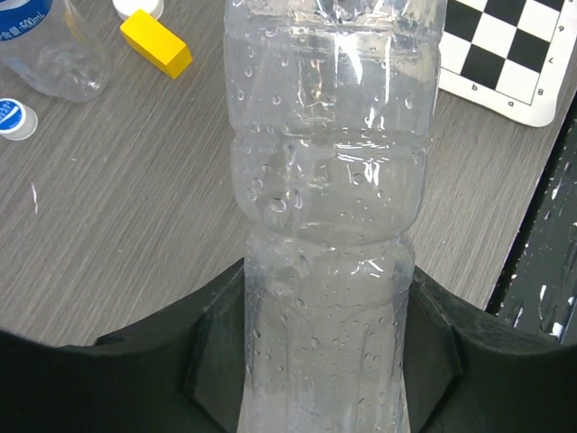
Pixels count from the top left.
Question: Suppose the camera were aimed squarely at the cap at pixel (10, 116). Which way, left or right, should it pan to center the wider bottle at pixel (334, 59)?
Answer: Right

Question: In a mirror-image copy of this picture, where would the cap at pixel (10, 116) be relative to the wider bottle at pixel (334, 59): right or left?
Answer: Right

Question: Someone says the cap at pixel (10, 116) is nearer to the camera than the wider bottle at pixel (334, 59). Are they right?
Answer: No

